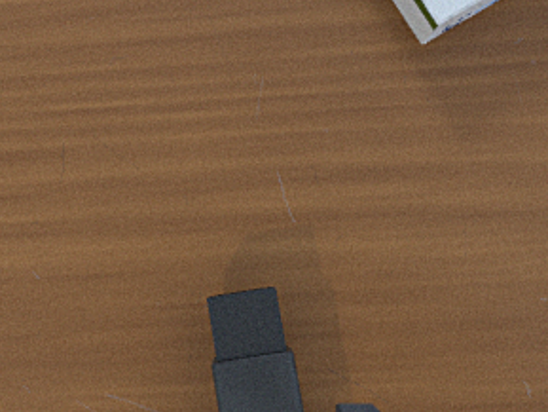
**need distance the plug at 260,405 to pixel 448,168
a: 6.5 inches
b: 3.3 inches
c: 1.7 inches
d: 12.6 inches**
b

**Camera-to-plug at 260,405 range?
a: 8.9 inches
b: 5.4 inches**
a

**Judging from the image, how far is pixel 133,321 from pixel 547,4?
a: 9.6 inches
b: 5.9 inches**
b

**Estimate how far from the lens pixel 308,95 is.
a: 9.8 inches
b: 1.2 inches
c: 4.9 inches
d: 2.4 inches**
a

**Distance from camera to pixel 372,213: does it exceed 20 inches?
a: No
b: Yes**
a

